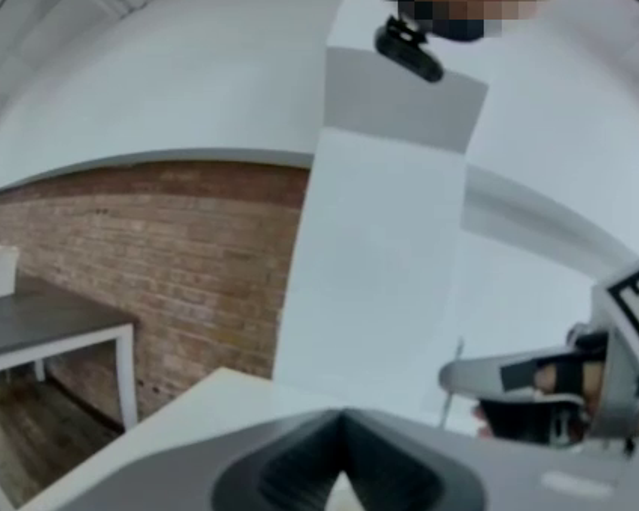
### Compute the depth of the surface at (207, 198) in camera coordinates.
Roughly 0.826m from the viewpoint.

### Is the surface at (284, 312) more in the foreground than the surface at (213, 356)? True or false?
True

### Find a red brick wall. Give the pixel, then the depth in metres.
(178, 266), 0.810m

